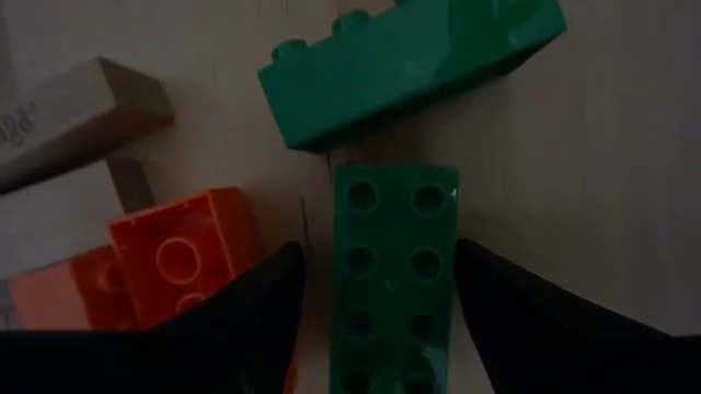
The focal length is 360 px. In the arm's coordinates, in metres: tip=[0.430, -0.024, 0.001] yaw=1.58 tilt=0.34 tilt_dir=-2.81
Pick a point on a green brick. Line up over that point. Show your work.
Green brick: at (395, 204)
Spot straight below the gripper: (385, 262)
Gap right in the image: about 0.003 m
Gap up in the image: about 0.019 m
Image right, in the arm's axes = (cos(yaw), sin(yaw)) = (cos(1.58), sin(1.58)) = (-0.009, 1.000)
Image up, in the arm's axes = (-sin(yaw), cos(yaw)) = (-1.000, -0.009)
Move = gap right * image right + gap up * image up = 0.003 * (-0.009, 1.000) + 0.019 * (-1.000, -0.009) = (-0.019, 0.003) m
New position = tip + move = (0.430, -0.024) + (-0.019, 0.003) = (0.411, -0.021) m
Distance to move = sqrt((-0.019)^2 + 0.003^2) = 0.019 m
Lined up already (within 0.02 m)? 0.019 < 0.02, so yes
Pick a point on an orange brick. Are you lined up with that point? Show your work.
Orange brick: at (186, 242)
Spot straight below the gripper: (385, 262)
Gap right in the image: about -0.051 m
Gap up in the image: about 0.008 m
Image right, in the arm's axes = (cos(yaw), sin(yaw)) = (cos(1.58), sin(1.58)) = (-0.009, 1.000)
Image up, in the arm's axes = (-sin(yaw), cos(yaw)) = (-1.000, -0.009)
Move = gap right * image right + gap up * image up = -0.051 * (-0.009, 1.000) + 0.008 * (-1.000, -0.009) = (-0.008, -0.051) m
New position = tip + move = (0.430, -0.024) + (-0.008, -0.051) = (0.422, -0.075) m
Distance to move = sqrt((-0.008)^2 + (-0.051)^2) = 0.052 m
Lined up (within 0.02 m)? 0.052 >= 0.02, so no
